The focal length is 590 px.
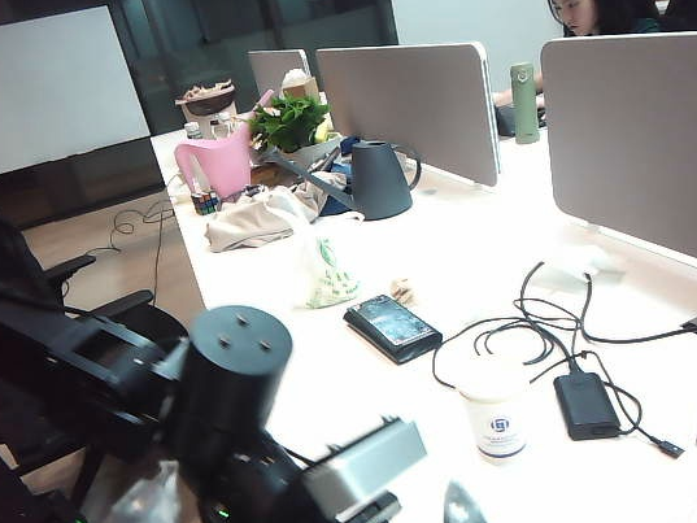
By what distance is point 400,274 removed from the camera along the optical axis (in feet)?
3.605

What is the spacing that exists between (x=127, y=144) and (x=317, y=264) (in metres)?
4.055

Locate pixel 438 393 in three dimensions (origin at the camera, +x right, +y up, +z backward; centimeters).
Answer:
(11.4, -16.8, -74.9)

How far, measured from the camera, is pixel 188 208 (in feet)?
6.242

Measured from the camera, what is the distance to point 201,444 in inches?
13.54

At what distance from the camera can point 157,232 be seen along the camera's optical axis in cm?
413.3

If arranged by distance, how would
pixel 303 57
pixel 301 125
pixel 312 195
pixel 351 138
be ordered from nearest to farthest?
1. pixel 312 195
2. pixel 301 125
3. pixel 351 138
4. pixel 303 57

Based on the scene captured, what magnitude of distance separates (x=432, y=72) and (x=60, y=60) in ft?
11.623

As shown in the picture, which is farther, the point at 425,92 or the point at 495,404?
the point at 425,92

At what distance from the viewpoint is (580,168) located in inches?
40.70

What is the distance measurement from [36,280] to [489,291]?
1108 mm

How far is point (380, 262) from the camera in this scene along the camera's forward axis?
116.2 cm

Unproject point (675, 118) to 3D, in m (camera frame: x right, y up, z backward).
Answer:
(0.453, 0.198, -0.808)

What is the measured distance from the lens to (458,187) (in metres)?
1.475

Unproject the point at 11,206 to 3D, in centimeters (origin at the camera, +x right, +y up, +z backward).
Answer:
(-255.3, 41.4, -455.2)

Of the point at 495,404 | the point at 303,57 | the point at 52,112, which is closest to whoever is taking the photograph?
the point at 495,404

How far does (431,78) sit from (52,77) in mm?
3553

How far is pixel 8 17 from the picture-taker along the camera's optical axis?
4.084 meters

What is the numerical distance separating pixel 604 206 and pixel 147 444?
883 mm

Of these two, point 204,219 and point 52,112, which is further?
point 52,112

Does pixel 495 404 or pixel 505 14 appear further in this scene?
pixel 505 14

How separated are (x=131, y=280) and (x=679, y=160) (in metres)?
3.091

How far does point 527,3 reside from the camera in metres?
4.256
